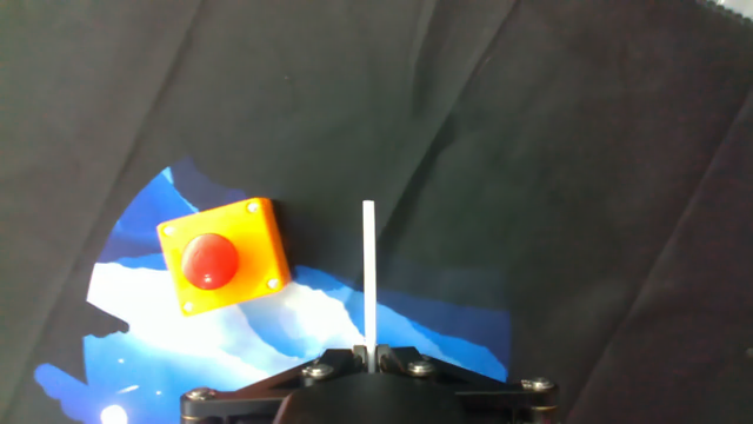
Width of the red button please. Answer in centimeters. Roughly is fine. 4 centimeters
How much distance separates the camera from the red button in centimeters? Roughly is fine. 37 centimeters
